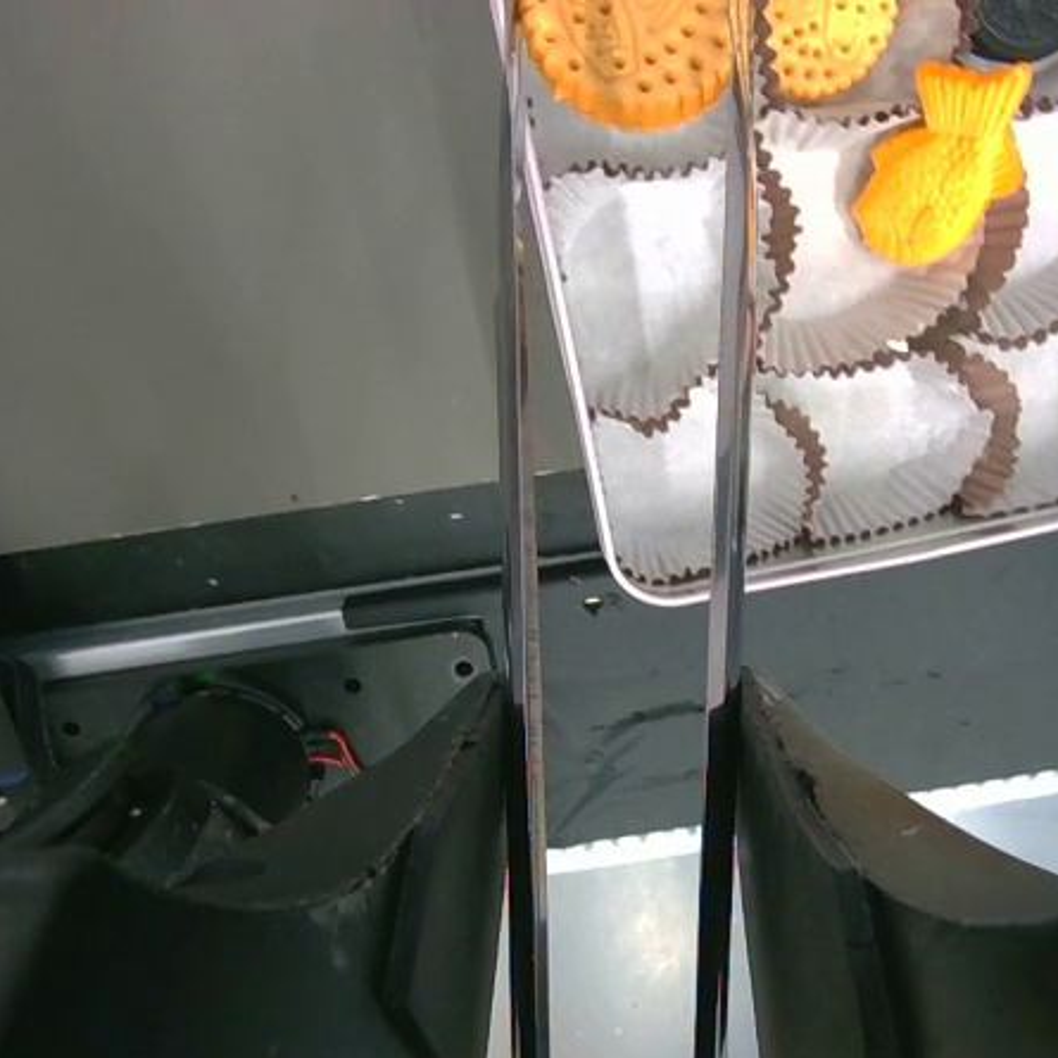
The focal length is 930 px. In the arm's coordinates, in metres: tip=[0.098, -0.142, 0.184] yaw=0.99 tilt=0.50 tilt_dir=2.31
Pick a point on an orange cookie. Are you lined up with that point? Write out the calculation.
Orange cookie: at (828, 41)
Going straight down, the gripper lands at: (559, 434)
Offset right in the picture ≈ 0.076 m
Offset up in the picture ≈ 0.113 m
Picture right, in the arm's axes = (cos(yaw), sin(yaw)) = (cos(0.99), sin(0.99)) = (0.549, 0.836)
Picture up, in the arm's axes = (-sin(yaw), cos(yaw)) = (-0.836, 0.549)
Move = offset right × picture right + offset up × picture up = 0.076 × (0.549, 0.836) + 0.113 × (-0.836, 0.549) = (-0.053, 0.126) m
New position = tip + move = (0.098, -0.142) + (-0.053, 0.126) = (0.045, -0.016) m
Length of the move = √((-0.053)² + 0.126²) = 0.137 m
Lined up (within 0.02 m)? 0.137 ≥ 0.02, so no
